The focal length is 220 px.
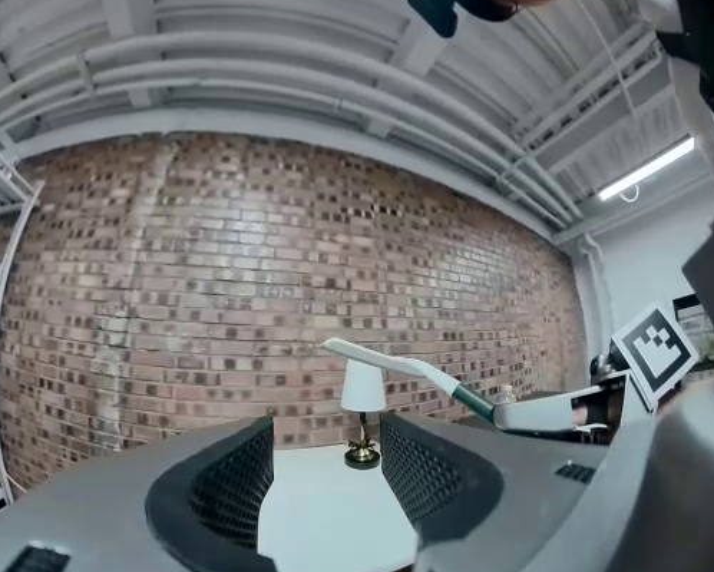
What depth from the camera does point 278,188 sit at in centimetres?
104.7

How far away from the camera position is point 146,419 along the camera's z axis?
50.2cm

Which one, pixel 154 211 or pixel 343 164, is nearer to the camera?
pixel 154 211

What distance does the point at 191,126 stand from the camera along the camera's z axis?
95.8cm

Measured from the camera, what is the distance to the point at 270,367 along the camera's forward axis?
77.0cm

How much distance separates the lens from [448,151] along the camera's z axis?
1.834m

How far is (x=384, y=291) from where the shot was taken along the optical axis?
3.600 feet

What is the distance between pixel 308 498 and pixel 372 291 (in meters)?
0.868

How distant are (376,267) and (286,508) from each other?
103.4 centimetres

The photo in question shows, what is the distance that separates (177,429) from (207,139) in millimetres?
1493

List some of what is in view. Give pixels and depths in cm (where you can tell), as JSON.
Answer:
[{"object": "white rectangular table", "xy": [331, 519]}, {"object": "small lamp", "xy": [360, 393], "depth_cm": 66.0}]

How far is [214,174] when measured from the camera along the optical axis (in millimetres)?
929

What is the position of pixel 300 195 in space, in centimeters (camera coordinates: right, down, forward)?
(-28.8, -48.1, 108.2)

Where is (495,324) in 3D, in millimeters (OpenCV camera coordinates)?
(979, 252, 1402)

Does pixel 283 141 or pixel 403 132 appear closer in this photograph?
pixel 283 141

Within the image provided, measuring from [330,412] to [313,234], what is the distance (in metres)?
0.822

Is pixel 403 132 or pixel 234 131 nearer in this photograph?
pixel 234 131

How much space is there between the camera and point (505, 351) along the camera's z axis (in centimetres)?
137.7
